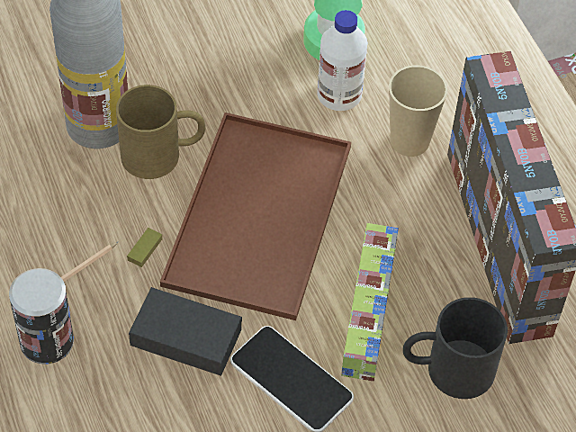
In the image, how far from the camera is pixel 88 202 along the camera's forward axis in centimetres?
203.3

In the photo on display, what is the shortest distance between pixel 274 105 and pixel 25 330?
0.511 metres

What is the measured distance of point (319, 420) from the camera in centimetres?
185.2

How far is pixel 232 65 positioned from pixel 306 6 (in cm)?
15.4

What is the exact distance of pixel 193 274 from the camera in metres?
1.971

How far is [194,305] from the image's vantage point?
6.267 feet

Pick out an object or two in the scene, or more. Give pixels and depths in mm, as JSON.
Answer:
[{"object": "bottle", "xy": [342, 63], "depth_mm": 2053}, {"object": "block", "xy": [144, 247], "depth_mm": 1983}]

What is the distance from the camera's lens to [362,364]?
1865 millimetres

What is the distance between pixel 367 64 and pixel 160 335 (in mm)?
539

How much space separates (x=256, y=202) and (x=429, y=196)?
0.230 metres

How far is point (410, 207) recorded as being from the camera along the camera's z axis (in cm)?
204.5

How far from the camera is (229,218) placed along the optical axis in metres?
2.022

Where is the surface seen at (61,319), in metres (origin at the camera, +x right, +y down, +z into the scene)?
(-0.268, 0.123, 1.830)

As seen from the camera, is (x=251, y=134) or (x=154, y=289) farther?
(x=251, y=134)

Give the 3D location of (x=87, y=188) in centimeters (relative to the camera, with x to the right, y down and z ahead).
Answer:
(-26.5, -3.6, 204.7)

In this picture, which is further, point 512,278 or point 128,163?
point 128,163

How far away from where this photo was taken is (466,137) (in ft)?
6.507
